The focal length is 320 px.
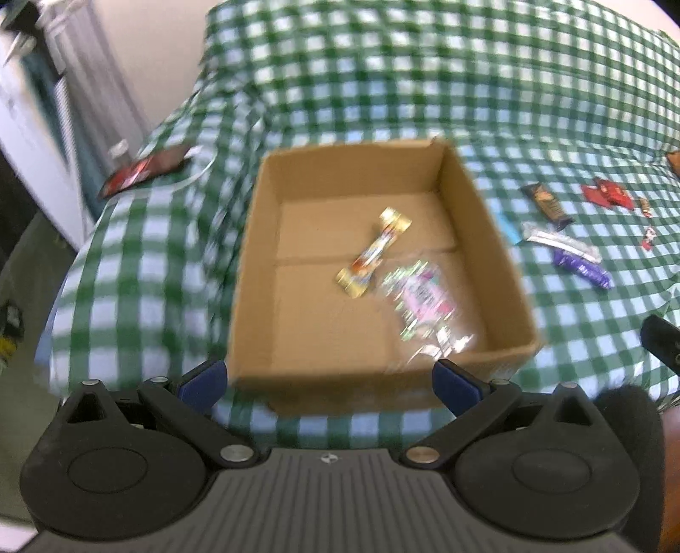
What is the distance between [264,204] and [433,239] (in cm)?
24.7

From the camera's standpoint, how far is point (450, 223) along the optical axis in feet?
1.492

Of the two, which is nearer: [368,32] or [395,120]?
[368,32]

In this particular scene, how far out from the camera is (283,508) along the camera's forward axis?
0.145ft

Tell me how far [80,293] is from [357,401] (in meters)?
0.336

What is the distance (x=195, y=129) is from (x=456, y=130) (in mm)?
556

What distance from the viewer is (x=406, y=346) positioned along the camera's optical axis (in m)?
0.354

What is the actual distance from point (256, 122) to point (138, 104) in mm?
586

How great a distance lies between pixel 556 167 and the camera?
1.805 ft

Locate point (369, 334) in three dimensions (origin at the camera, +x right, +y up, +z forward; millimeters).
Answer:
(46, -59, 371)

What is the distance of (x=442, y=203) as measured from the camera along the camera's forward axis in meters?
0.483

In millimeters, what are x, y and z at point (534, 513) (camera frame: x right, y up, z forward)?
(35, -40, 36)

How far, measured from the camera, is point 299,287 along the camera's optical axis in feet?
1.379

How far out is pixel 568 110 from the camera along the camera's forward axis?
0.535m

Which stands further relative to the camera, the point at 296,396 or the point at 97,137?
the point at 97,137

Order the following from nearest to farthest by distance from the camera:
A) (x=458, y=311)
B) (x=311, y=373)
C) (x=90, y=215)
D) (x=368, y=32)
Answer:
(x=311, y=373)
(x=458, y=311)
(x=368, y=32)
(x=90, y=215)

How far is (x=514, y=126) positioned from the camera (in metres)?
0.602

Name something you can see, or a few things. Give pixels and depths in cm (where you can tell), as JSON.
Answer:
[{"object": "long yellow-gold foil stick", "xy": [374, 253], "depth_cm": 40.5}, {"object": "flat clear-and-pink crinkly packet", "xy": [423, 298]}]
